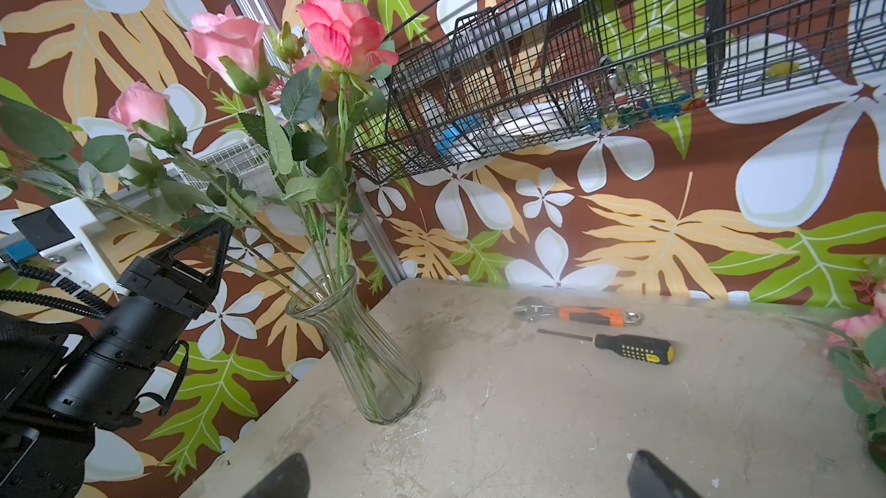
From the camera's view, is it false that the vase is to the left of the gripper?
No
If the vase and the pink flower near (345, 35) were lined up directly in front of the lens without changing how far each is from it, which would stay fully visible, the vase or the pink flower near (345, 35)?
The pink flower
Relative to the pink flower near (345, 35), is a rightward gripper move in the camera view a move away from or toward it?
Away from
If someone denied that the pink flower near (345, 35) is nearer the camera than the vase, would they be right or wrong?
Wrong
Sideways bump of the vase with the gripper: leading edge is left or right, camera view?
Left
